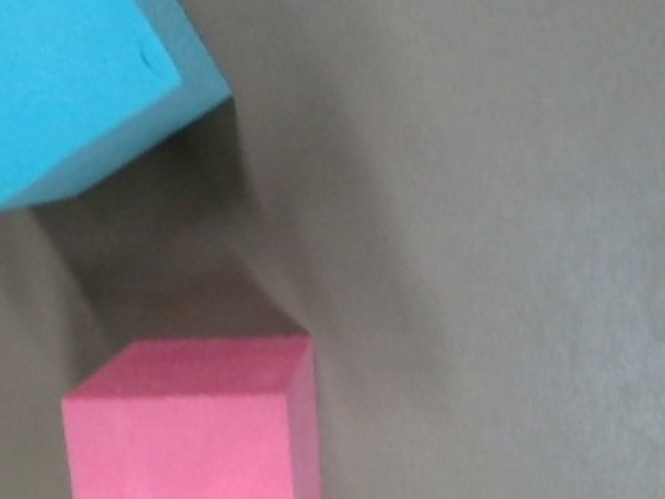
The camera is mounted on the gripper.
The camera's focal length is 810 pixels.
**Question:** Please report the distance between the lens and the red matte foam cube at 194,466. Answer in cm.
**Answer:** about 20.2 cm

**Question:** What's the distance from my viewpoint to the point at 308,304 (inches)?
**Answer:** about 10.0 in

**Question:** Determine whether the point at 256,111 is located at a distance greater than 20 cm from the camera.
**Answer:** yes

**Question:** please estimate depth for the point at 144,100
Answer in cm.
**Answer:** about 19.0 cm

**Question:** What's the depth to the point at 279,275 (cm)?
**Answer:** about 25.4 cm

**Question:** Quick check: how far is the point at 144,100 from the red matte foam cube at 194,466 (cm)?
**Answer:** about 9.2 cm

